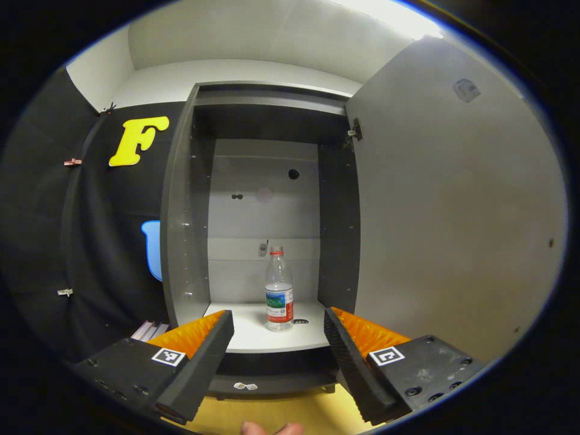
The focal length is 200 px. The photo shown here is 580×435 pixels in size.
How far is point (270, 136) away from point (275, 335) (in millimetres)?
635

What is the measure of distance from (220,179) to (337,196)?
355 millimetres

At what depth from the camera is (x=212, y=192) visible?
1.815ft

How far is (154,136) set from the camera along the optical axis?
2.150ft

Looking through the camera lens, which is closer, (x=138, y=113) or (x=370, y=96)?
(x=370, y=96)

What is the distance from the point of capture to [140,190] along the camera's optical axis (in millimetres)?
616

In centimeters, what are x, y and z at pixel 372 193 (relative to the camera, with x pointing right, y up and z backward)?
(14.8, 5.0, -32.3)

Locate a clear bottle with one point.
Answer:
(279,290)

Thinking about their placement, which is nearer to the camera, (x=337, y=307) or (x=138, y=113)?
(x=337, y=307)

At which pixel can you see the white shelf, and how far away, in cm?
(255,335), 35.1 cm

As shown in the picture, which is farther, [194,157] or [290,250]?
[290,250]

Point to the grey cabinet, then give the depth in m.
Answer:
(182,229), 0.328 m

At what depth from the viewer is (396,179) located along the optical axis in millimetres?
258

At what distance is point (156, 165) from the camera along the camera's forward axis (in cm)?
64.9

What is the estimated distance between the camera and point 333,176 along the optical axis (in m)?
0.509

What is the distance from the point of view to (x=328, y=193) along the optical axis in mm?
540

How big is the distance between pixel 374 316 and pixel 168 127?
1062 millimetres

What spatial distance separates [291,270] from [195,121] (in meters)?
0.528

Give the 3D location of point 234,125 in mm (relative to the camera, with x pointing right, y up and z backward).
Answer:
(-151, 291, -467)

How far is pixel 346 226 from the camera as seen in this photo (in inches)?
16.92
